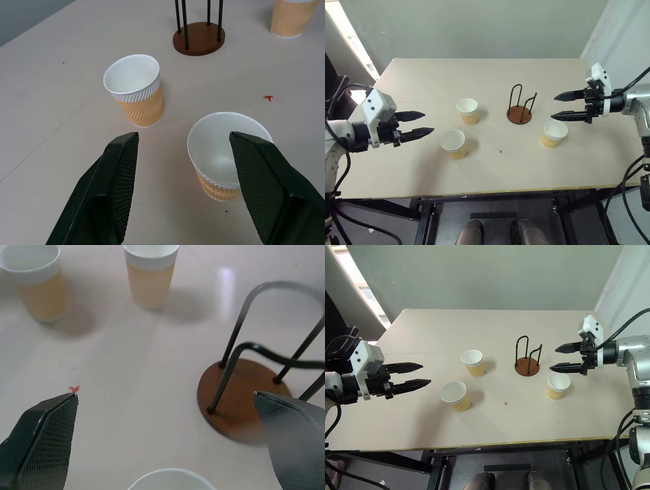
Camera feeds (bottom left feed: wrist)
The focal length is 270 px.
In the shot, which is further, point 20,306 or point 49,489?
point 20,306

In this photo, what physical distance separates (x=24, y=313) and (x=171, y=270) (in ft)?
0.70

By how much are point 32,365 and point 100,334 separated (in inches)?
3.70

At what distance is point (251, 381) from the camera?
0.31 meters

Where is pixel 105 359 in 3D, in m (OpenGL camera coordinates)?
(-0.071, 0.010, -0.324)

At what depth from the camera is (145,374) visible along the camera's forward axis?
31.4cm

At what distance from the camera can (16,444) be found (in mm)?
62

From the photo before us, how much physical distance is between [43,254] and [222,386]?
0.28 metres

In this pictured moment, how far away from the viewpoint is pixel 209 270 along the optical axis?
0.43 m

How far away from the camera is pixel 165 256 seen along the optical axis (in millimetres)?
324

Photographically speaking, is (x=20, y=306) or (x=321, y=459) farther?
(x=20, y=306)

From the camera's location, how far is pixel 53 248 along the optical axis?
12.87 inches

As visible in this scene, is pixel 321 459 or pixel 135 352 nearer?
pixel 321 459

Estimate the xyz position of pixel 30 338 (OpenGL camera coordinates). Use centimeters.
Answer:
(-17.3, 3.8, -33.8)

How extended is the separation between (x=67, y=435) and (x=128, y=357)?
0.804 feet

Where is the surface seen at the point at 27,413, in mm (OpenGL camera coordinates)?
(-39, -13, -73)

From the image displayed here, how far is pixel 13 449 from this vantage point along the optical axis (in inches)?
2.37

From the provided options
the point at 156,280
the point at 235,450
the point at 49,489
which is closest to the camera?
the point at 49,489

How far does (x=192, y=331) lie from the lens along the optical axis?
0.36m

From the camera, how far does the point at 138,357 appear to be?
1.077 ft

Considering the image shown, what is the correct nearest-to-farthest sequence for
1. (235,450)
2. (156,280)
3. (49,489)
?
(49,489)
(235,450)
(156,280)

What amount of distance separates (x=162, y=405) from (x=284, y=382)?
0.465 ft

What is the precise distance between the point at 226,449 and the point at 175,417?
0.198 ft
